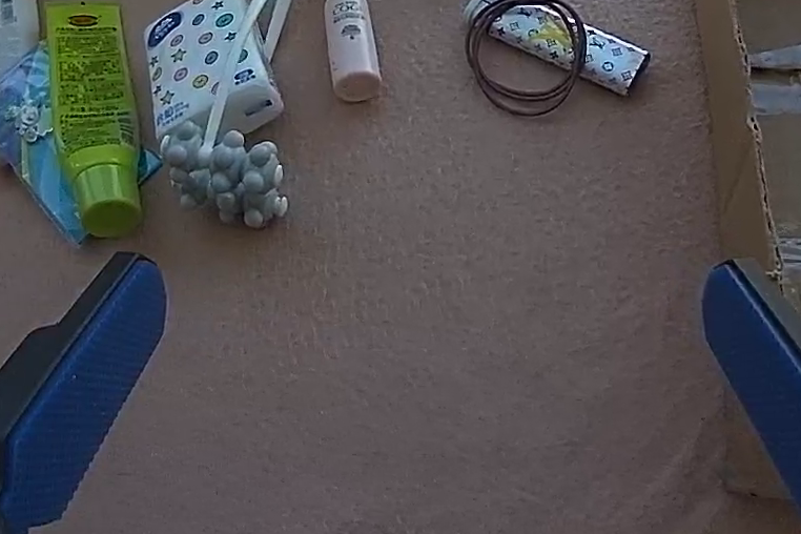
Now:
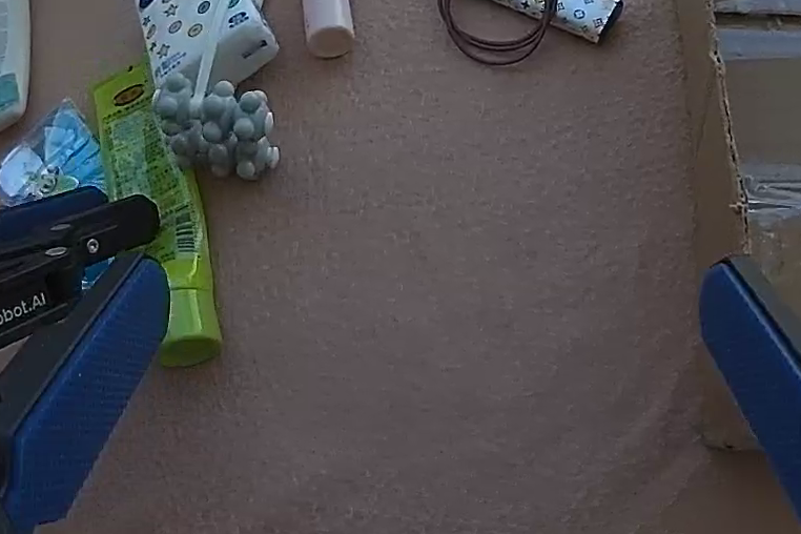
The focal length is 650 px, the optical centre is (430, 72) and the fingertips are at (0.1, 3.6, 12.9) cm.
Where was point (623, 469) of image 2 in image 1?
[651, 514]
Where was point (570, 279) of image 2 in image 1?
[600, 329]
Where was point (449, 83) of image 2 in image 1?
[478, 132]
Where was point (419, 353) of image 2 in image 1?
[452, 403]
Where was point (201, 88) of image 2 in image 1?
[211, 137]
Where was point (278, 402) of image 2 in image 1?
[308, 449]
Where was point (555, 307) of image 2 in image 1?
[587, 357]
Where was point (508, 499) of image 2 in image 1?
out of view
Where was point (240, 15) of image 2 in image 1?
[247, 72]
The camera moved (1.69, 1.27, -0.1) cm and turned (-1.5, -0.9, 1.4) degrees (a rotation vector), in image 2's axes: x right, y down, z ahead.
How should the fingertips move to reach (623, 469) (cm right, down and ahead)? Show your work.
Match in image 1: (651, 514)
Lens distortion: too large to triangulate
Depth: about 17.2 cm
Right of the camera: about 6.1 cm
Down from the camera: about 12.6 cm
From the fingertips = (right, down, depth) - fingertips = (6.1, 12.6, 17.2) - (0.1, 3.6, 12.9) = (6.0, 9.0, 4.3) cm
Is that point where the fingertips would close? no
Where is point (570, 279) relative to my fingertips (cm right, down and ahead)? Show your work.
Match in image 1: (600, 329)
Lens distortion: too large to triangulate
Depth: about 21.2 cm
Right of the camera: about 4.8 cm
Down from the camera: about 7.1 cm
From the fingertips = (right, down, depth) - fingertips = (4.8, 7.1, 21.2) - (0.1, 3.6, 12.9) = (4.7, 3.5, 8.3) cm
Is that point where the fingertips would close? no
